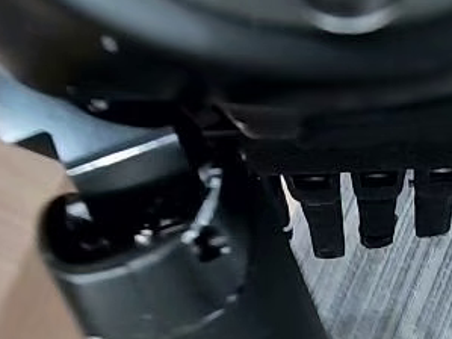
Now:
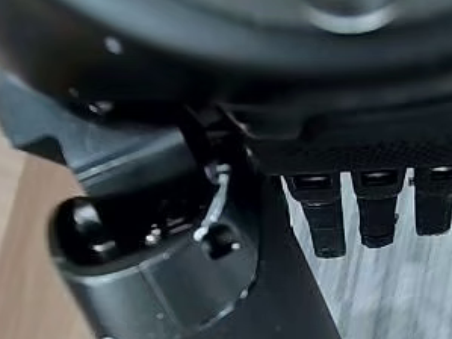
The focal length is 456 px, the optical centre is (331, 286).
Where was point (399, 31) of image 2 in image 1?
on the gripper
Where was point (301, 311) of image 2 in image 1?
on the gripper
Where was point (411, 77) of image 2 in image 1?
on the gripper
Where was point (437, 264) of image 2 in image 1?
out of view
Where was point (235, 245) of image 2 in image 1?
on the gripper
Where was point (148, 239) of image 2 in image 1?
on the gripper
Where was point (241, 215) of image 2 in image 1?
on the gripper
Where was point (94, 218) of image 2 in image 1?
on the gripper
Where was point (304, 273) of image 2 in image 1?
on the gripper
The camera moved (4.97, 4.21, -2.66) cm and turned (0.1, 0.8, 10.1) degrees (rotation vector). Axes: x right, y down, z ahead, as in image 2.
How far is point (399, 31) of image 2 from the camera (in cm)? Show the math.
In image 1: it moves with the camera, so can't triangulate
Estimated depth: about 4.7 cm
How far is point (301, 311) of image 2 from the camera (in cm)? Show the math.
In image 1: it moves with the camera, so can't triangulate
Estimated depth: about 7.9 cm
